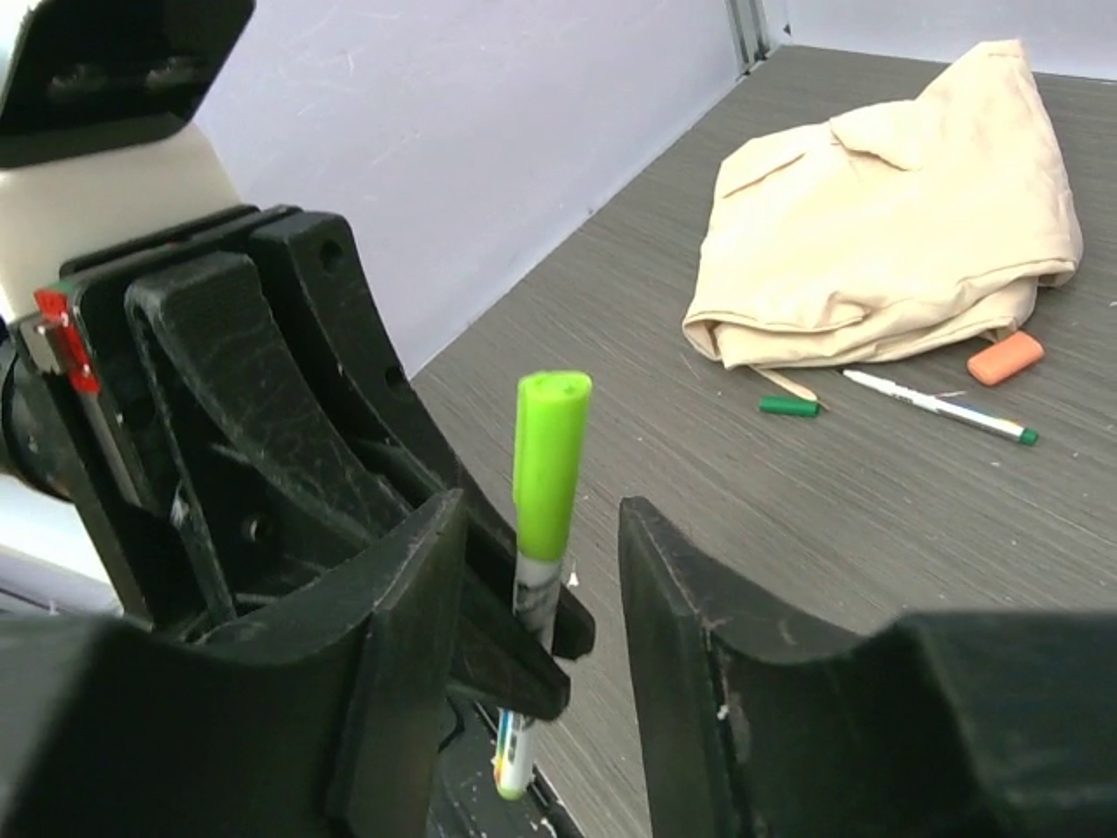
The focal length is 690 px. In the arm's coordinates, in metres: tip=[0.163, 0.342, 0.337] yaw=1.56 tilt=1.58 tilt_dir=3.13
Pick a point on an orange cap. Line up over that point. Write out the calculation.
Orange cap: at (1004, 357)
Going straight down, the gripper lands at: (787, 805)
Offset right in the picture ≈ 0.196 m
Offset up in the picture ≈ 0.243 m
Picture right, in the arm's axes = (cos(yaw), sin(yaw)) = (cos(1.56), sin(1.56)) = (0.011, 1.000)
Picture up, in the arm's axes = (-sin(yaw), cos(yaw)) = (-1.000, 0.011)
Move = offset right * picture right + offset up * picture up = 0.196 * (0.011, 1.000) + 0.243 * (-1.000, 0.011) = (-0.241, 0.199) m
Goal = tip + move = (0.163, 0.342) + (-0.241, 0.199) = (-0.078, 0.541) m
Distance to move = sqrt((-0.241)^2 + 0.199^2) = 0.313 m
Lined up before the move (within 0.02 m)? 0.313 >= 0.02, so no
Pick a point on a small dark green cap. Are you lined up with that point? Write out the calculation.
Small dark green cap: at (789, 405)
Going straight down, the gripper lands at: (787, 805)
Offset right in the picture ≈ 0.058 m
Offset up in the picture ≈ 0.257 m
Picture right, in the arm's axes = (cos(yaw), sin(yaw)) = (cos(1.56), sin(1.56)) = (0.011, 1.000)
Picture up, in the arm's axes = (-sin(yaw), cos(yaw)) = (-1.000, 0.011)
Move = offset right * picture right + offset up * picture up = 0.058 * (0.011, 1.000) + 0.257 * (-1.000, 0.011) = (-0.256, 0.061) m
Goal = tip + move = (0.163, 0.342) + (-0.256, 0.061) = (-0.093, 0.403) m
Distance to move = sqrt((-0.256)^2 + 0.061^2) = 0.263 m
Lined up (within 0.02 m)? 0.263 >= 0.02, so no
